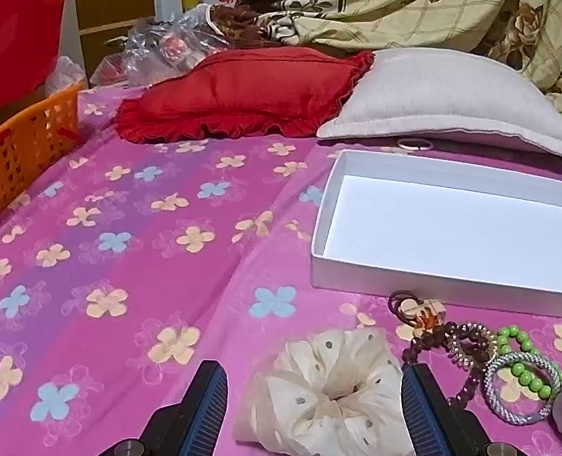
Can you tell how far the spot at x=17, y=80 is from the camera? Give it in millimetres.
approx. 444 millimetres
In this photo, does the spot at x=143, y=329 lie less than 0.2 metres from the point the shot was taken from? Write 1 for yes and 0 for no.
0
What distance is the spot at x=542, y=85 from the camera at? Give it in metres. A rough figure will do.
approx. 0.94 metres
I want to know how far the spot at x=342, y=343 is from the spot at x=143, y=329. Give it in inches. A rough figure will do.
approx. 6 inches
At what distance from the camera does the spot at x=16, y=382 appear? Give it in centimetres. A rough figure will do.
approx. 26 centimetres
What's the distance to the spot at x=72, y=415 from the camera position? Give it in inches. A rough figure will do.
approx. 9 inches
